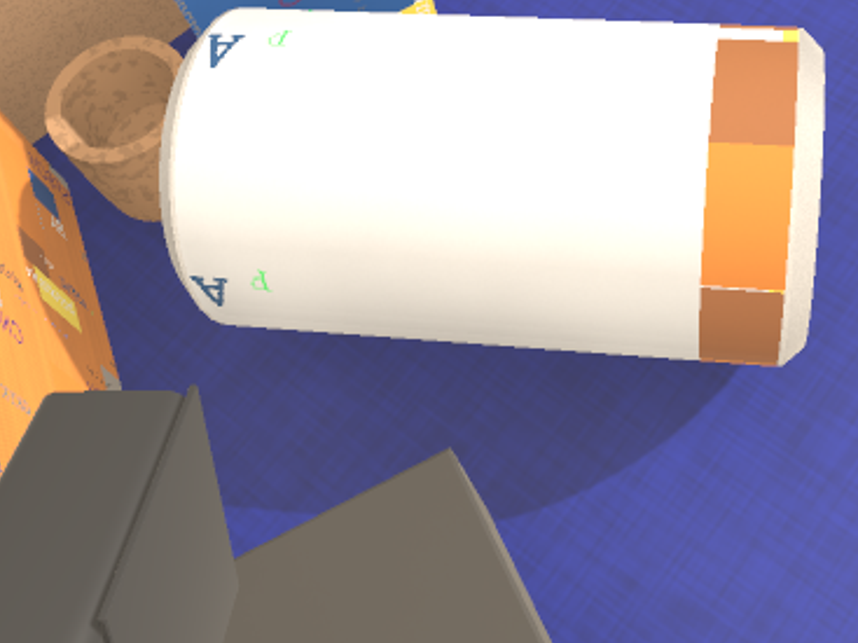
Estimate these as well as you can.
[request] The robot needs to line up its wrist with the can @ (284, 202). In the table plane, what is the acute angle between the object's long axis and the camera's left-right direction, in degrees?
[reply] 9
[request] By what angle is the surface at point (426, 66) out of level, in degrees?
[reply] 10
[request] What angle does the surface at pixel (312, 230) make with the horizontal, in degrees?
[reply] 47
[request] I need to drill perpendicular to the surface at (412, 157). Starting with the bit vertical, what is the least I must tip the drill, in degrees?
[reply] 23
